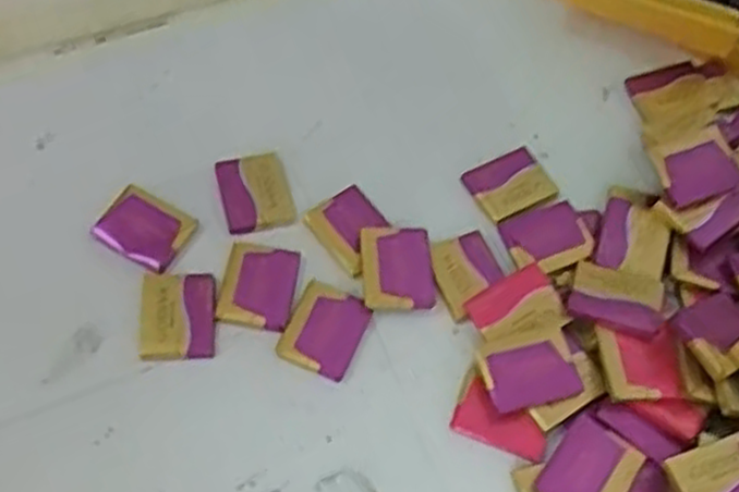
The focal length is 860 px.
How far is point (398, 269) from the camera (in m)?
0.39
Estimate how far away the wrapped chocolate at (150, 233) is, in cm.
39.5
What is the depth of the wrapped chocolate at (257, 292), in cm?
38.7
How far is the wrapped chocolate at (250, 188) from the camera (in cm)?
40.8
